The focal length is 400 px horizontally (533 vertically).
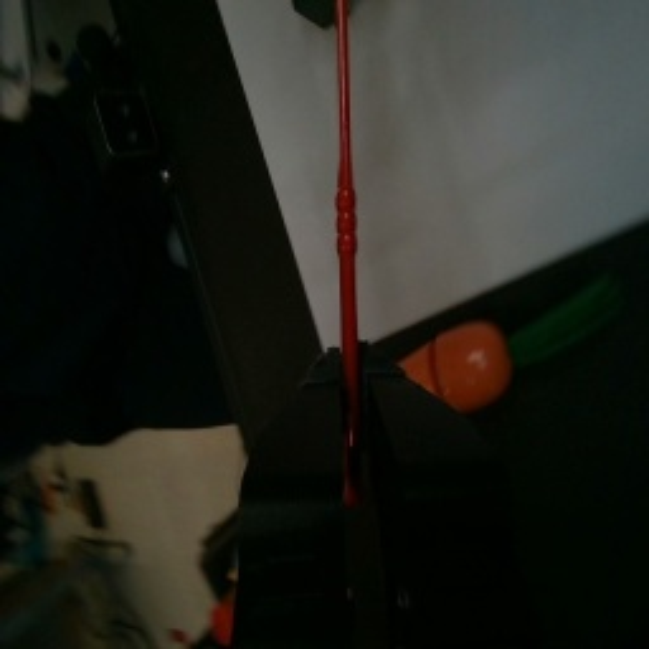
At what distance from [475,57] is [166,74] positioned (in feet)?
0.829

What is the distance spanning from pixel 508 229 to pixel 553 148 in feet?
0.123

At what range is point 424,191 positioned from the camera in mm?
242

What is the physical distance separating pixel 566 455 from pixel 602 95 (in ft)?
0.471

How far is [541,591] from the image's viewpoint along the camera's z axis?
242mm

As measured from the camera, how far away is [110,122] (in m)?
0.316

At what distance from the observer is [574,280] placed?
0.210 meters

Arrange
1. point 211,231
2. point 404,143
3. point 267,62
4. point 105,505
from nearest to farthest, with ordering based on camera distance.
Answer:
point 404,143 < point 267,62 < point 211,231 < point 105,505

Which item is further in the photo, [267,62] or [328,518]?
[267,62]

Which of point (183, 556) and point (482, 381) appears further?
point (183, 556)

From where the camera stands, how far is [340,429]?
0.088 m

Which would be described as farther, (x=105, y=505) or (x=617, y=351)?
(x=105, y=505)

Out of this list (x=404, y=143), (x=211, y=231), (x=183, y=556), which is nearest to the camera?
(x=404, y=143)

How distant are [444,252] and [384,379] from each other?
0.503 ft

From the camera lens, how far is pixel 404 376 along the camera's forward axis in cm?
10.6

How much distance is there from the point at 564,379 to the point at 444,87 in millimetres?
141

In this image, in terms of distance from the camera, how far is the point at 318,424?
89 mm

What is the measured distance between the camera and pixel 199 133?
325 mm

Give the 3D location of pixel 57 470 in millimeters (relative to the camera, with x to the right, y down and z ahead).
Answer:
(-1173, 471, 1703)

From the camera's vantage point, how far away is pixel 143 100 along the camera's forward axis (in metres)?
0.344

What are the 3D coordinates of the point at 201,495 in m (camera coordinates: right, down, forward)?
(-0.390, 0.396, 1.226)

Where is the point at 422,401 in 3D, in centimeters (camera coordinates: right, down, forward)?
(2.3, 1.4, 9.4)

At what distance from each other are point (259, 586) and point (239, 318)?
0.900ft
